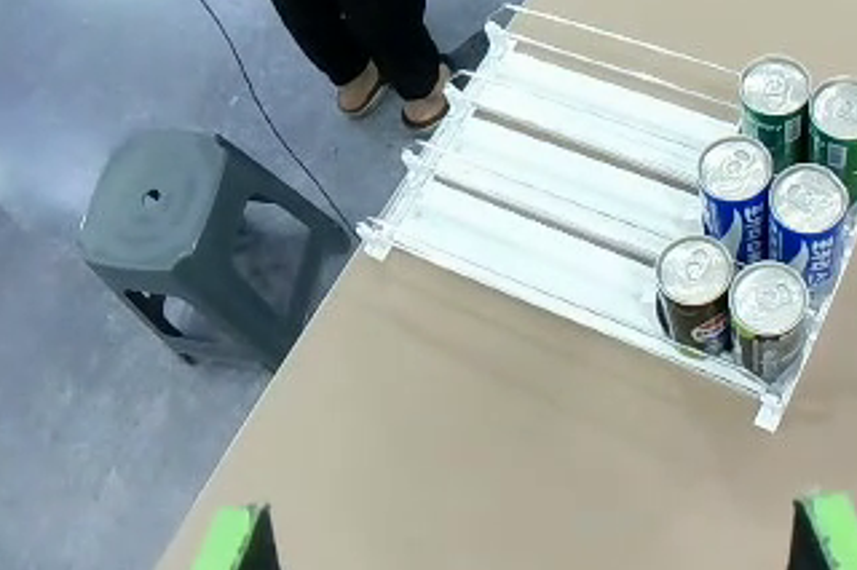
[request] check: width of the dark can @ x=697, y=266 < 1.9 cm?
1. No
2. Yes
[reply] 1.
